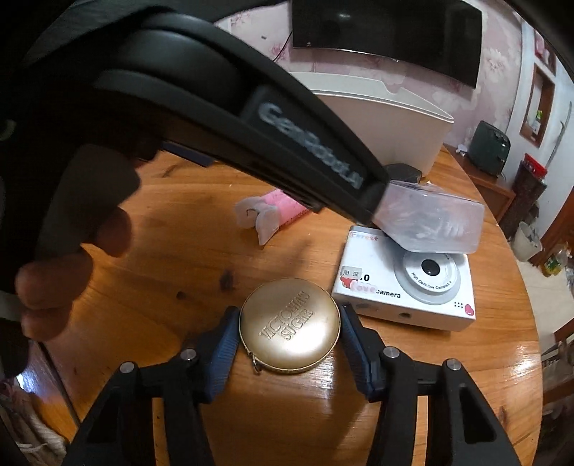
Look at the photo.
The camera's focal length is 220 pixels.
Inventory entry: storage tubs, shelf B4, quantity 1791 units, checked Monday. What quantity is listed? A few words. 1791 units
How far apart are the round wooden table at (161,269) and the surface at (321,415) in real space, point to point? 14 cm
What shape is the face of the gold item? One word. Round
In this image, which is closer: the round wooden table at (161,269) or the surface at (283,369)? The surface at (283,369)
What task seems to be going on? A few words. Gripping a gold-lidded object
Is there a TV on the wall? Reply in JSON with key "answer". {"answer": "yes"}
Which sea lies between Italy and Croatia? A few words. The Adriatic Sea
